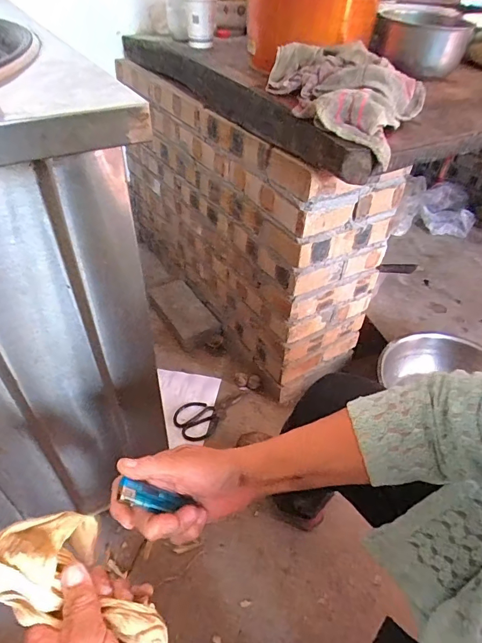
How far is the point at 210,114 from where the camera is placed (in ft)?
2.578

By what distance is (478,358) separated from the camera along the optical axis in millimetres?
1035

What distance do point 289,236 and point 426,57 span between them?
1.377 feet

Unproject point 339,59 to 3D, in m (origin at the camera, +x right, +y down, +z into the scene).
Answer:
(0.154, -0.410, 0.638)

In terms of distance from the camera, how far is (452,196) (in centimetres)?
160.6

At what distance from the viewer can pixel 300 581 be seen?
710mm

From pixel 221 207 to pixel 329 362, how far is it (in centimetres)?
44.0

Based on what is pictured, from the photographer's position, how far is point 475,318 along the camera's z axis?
1.211 metres

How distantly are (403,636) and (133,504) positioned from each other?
0.922ft

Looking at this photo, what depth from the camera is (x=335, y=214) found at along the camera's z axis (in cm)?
68.8

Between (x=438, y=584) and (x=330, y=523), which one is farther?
(x=330, y=523)

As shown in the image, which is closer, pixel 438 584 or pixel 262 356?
pixel 438 584

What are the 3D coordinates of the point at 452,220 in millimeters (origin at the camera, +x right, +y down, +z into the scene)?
(800, -383, 1547)

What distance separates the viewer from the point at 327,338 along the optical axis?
915 millimetres

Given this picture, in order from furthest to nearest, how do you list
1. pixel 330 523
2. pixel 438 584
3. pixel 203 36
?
pixel 203 36
pixel 330 523
pixel 438 584

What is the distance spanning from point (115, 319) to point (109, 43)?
1.011 metres

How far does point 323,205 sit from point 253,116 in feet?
0.680

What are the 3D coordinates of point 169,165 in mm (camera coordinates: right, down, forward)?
(-178, -391, 1024)

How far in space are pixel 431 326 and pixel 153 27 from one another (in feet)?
3.636

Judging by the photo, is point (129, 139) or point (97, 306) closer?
point (129, 139)

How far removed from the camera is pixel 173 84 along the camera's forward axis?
89.4 centimetres

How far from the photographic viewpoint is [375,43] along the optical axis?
2.678 ft

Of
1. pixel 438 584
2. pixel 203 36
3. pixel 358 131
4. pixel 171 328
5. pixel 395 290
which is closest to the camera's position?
pixel 438 584
